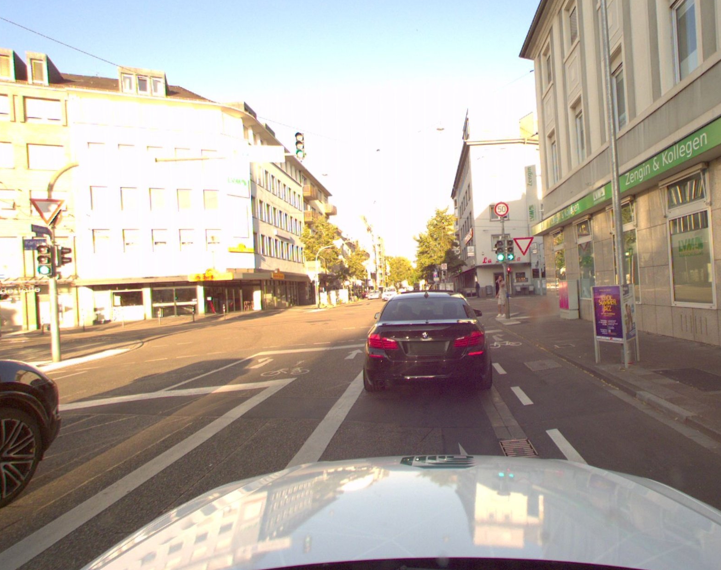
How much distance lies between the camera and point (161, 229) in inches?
1428

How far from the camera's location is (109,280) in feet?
110

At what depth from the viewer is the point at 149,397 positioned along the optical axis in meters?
7.34

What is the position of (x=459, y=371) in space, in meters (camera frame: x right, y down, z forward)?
(1.32, 1.11, 5.72)

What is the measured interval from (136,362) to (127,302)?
29.6 m

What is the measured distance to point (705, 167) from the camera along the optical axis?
7.03 metres

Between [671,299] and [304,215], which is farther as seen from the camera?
[304,215]

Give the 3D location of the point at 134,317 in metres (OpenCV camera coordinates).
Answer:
(-16.00, 2.34, 35.60)

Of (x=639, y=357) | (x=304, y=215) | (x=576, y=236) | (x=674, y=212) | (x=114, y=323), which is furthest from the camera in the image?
(x=304, y=215)

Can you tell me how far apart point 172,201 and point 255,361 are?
29396 mm

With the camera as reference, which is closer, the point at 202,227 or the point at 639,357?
the point at 639,357

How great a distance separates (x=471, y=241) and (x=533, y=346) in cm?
4173

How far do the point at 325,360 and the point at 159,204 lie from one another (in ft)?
123

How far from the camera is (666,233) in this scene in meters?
8.46

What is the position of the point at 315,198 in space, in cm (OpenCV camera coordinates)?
(-519, -1063, 5711)

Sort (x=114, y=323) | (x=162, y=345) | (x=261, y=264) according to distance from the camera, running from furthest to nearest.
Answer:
(x=261, y=264) → (x=114, y=323) → (x=162, y=345)

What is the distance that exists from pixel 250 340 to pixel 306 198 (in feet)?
143

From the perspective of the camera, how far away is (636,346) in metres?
7.87

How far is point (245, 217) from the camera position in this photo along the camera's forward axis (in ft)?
126

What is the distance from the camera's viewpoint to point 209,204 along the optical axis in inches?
1606

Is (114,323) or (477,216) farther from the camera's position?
(477,216)

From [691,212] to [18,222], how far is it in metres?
39.1

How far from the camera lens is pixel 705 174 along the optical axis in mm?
7047
